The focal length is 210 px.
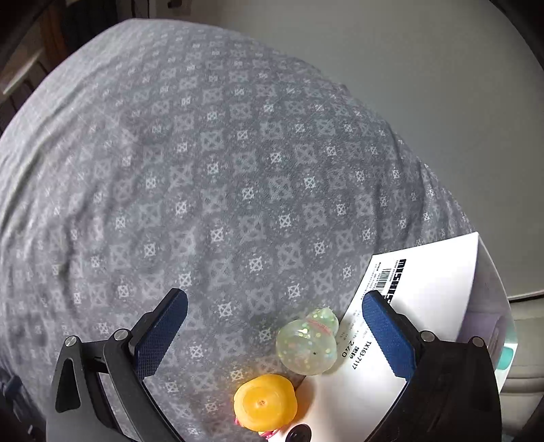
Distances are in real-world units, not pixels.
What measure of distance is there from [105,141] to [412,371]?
25.1cm

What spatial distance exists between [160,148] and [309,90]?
161 mm

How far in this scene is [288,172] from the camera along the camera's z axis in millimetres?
164

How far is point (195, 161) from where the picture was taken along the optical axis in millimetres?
148

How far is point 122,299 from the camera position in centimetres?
11.5

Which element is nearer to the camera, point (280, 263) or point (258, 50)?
point (280, 263)

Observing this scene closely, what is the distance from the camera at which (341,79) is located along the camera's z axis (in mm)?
204

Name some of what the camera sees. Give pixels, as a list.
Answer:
- white box [425,271]

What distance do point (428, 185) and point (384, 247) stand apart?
119mm

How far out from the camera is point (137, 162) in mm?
136

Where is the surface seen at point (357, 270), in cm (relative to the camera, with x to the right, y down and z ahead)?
(7.1, 3.4, 16.2)

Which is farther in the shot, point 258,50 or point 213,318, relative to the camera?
point 258,50

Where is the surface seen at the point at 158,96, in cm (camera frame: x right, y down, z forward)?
(-11.0, -12.9, 15.0)

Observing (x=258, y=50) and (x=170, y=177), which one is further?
(x=258, y=50)

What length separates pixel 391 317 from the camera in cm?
7.5

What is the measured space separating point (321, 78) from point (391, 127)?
10.4 centimetres

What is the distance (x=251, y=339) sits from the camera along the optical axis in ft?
0.434

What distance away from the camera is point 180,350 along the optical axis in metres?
0.118
